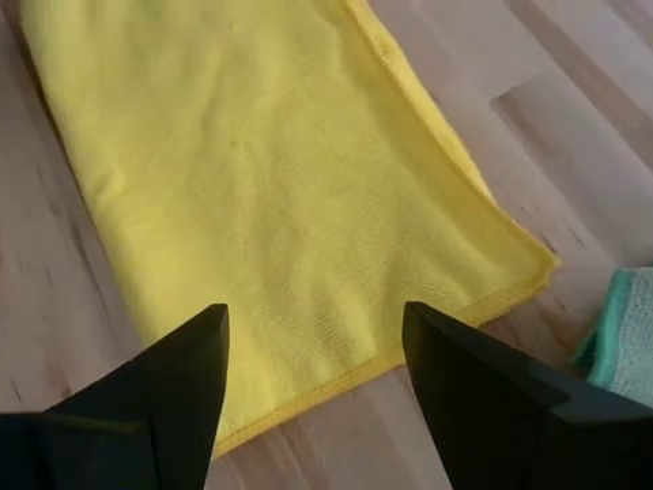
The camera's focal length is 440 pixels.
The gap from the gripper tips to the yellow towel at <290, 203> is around 13.5 centimetres.
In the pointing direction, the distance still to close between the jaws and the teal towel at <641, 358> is 4.2 centimetres.
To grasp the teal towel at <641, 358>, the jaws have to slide right.
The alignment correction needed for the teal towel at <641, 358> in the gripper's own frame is 12.5 centimetres to the right and 4.1 centimetres down.
